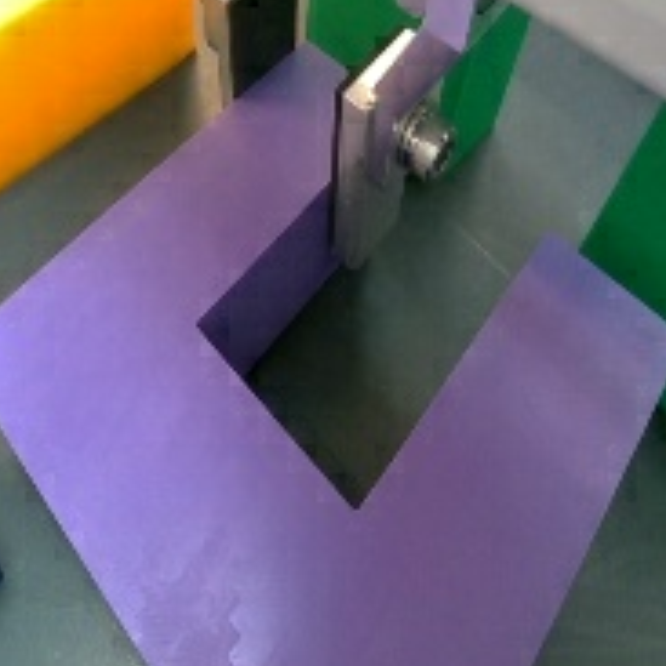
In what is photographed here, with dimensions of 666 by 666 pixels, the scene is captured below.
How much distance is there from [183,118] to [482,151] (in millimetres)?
95

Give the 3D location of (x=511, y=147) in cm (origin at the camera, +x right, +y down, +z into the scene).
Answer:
(5.7, -4.5, 18.6)

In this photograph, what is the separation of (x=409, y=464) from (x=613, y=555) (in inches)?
2.31

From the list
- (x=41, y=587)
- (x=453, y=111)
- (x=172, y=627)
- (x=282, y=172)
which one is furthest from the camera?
(x=453, y=111)

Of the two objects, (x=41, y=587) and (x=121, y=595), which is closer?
(x=121, y=595)

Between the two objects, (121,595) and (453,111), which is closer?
(121,595)

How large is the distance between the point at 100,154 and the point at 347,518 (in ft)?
0.382

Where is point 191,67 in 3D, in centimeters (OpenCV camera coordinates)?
(-4.8, -6.8, 18.6)

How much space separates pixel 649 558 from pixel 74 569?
128 millimetres

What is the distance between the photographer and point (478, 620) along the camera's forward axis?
0.325 feet

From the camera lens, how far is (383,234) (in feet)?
0.514

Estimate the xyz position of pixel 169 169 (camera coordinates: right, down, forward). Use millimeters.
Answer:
(-41, -31, 137)

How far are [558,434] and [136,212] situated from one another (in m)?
0.098

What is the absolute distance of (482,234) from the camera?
0.170 meters

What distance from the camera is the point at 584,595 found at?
132mm

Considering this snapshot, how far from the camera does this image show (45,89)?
150 mm

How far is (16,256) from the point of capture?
0.148 meters

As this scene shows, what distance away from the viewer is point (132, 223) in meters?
0.129

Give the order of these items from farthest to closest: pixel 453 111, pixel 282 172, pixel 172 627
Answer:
pixel 453 111 → pixel 282 172 → pixel 172 627

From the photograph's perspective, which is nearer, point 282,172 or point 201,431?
point 201,431

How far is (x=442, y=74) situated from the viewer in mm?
123

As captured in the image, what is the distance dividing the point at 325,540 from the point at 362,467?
36 millimetres

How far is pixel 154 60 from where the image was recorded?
0.176 meters
